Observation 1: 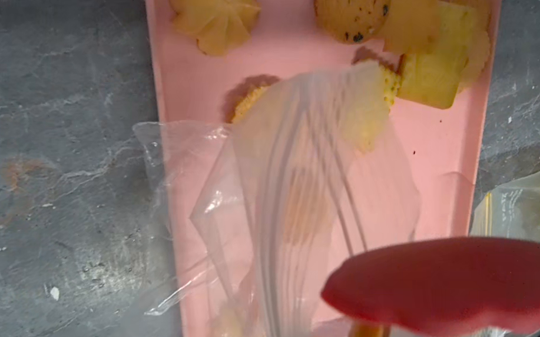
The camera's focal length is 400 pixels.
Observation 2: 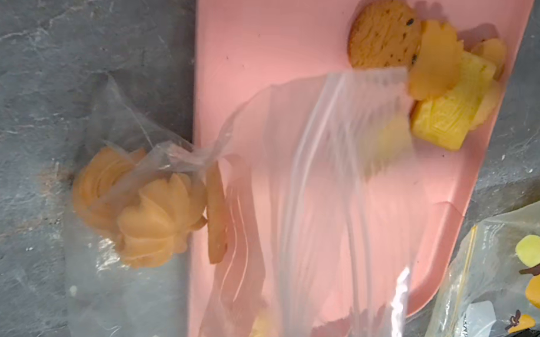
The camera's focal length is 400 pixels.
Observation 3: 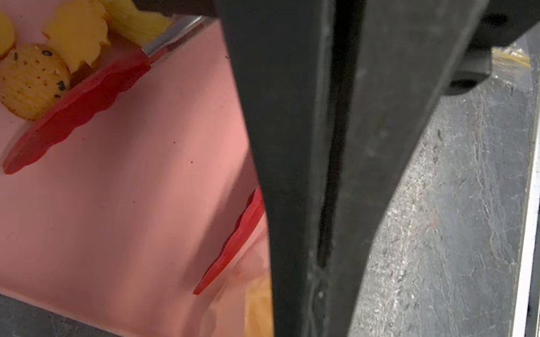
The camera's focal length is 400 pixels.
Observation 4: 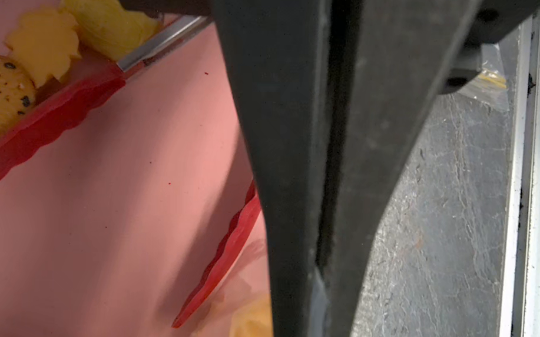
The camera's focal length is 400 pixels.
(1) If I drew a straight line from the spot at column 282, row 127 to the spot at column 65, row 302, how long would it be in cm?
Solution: 18.5 cm
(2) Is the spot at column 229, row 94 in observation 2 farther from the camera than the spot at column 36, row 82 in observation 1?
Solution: yes
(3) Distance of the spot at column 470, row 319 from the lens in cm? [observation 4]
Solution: 25.0 cm
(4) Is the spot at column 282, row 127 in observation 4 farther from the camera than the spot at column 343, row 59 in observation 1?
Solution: no
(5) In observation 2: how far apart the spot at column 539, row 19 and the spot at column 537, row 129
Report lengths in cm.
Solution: 9.5 cm
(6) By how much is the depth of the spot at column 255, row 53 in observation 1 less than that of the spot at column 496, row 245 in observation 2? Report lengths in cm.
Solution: 13.6 cm
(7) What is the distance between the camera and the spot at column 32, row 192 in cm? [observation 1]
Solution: 17.9 cm
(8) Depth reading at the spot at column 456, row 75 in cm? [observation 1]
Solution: 23.5 cm
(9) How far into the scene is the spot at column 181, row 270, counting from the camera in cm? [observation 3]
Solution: 22.8 cm
